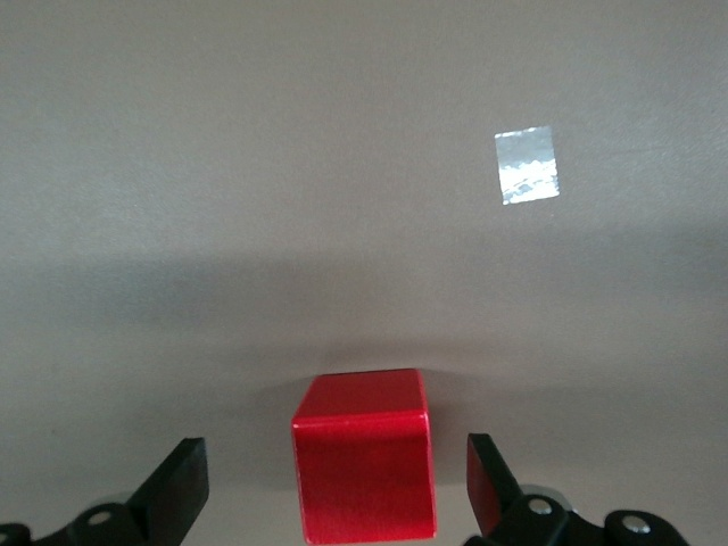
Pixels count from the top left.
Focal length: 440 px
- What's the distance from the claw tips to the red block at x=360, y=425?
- 1.4 cm.
